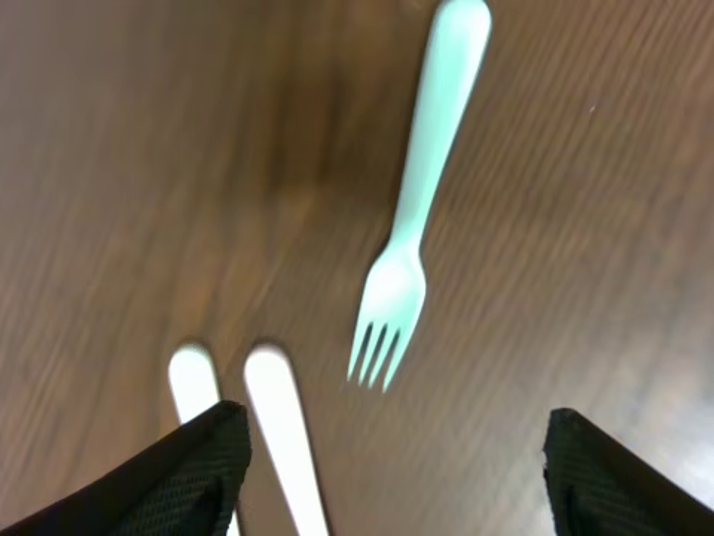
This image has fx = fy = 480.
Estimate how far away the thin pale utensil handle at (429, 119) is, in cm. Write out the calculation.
Actual span ~ 1.8 cm
Edges: (414, 115), (457, 128)
Span in the image = sqrt((457 - 414)**2 + (128 - 115)**2) = 45 px
Depth = focal length * actual span / span in the image = 480 * 1.8 / 45 = 19.2 cm
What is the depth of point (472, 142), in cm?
19.3
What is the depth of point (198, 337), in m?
0.226
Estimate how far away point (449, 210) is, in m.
0.196
